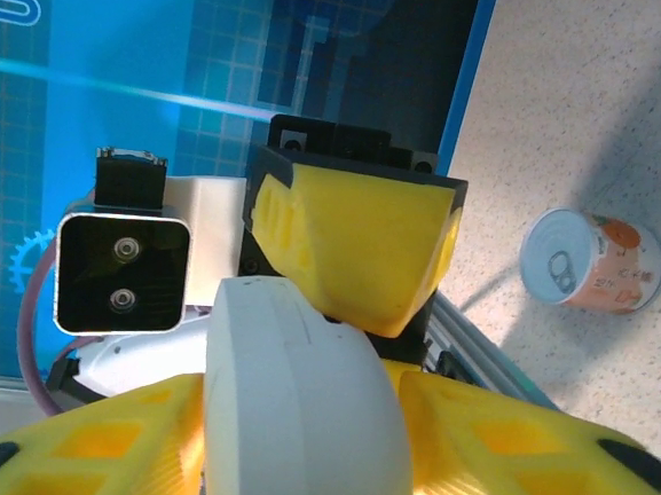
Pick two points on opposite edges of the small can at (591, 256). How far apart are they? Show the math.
True size ≈ 6.8 cm
Edge pixels: (585, 309), (596, 216)
Apparent size = √((596 − 585)² + (309 − 216)²) = 94 px
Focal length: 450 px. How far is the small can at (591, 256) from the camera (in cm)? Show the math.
Depth = focal length × true size ÷ apparent size = 450 × 6.8 ÷ 94 = 32.6 cm
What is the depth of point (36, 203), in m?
0.691
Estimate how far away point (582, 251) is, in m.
0.314
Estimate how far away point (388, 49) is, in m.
0.683
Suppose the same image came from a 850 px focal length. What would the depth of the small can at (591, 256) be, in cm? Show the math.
Depth = focal length × true size ÷ apparent size = 850 × 6.8 ÷ 94 = 61.5 cm
